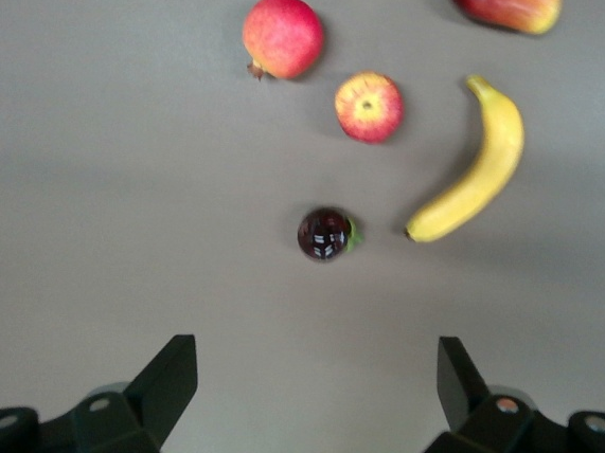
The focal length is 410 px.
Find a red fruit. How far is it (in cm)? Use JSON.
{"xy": [281, 29], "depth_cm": 38.1}
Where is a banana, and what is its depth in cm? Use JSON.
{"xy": [491, 171], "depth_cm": 43.5}
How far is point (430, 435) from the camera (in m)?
0.562
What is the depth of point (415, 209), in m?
0.487
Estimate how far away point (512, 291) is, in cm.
50.3
